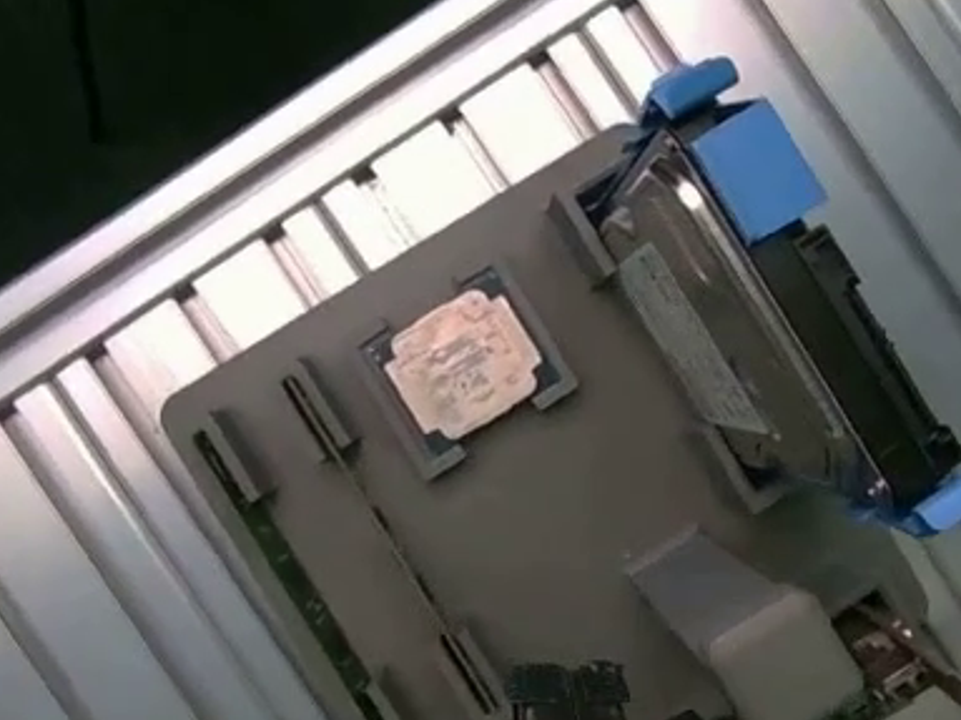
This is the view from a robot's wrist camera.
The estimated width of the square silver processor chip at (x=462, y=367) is five centimetres.
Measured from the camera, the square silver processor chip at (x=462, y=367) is thirty-five centimetres away.
